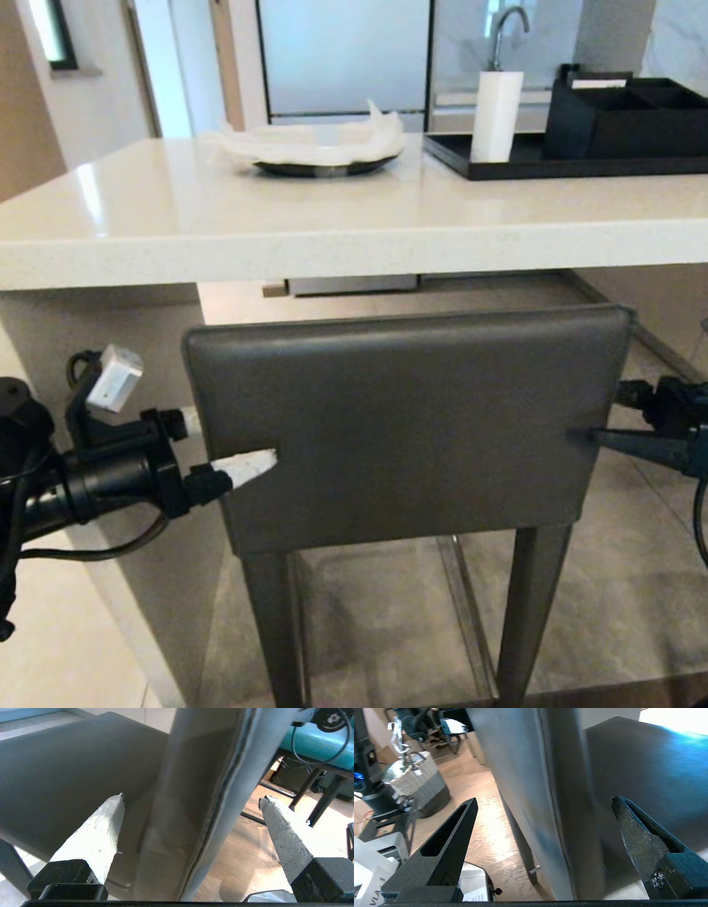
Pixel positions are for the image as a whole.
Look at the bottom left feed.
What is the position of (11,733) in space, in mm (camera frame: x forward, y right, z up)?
(1462, -1356, 639)

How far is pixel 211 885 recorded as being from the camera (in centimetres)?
82.4

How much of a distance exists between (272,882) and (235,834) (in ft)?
1.037

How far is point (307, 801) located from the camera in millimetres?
1503

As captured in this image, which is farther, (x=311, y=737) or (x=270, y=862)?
(x=270, y=862)

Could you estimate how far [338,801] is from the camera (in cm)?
159.1

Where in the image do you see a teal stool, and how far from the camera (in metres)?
(315, 746), 0.607 metres

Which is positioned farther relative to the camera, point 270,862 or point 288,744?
point 270,862

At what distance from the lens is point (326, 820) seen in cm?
133.6

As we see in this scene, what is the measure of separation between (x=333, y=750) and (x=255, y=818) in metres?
0.670

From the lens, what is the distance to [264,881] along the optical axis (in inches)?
35.38

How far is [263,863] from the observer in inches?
38.54

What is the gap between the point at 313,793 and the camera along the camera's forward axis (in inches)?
63.44

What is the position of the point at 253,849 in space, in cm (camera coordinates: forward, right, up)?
(104.3, 43.8, -22.1)

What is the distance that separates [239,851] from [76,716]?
1898 mm

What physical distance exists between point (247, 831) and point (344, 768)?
2.039 ft

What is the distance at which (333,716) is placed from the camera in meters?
0.359
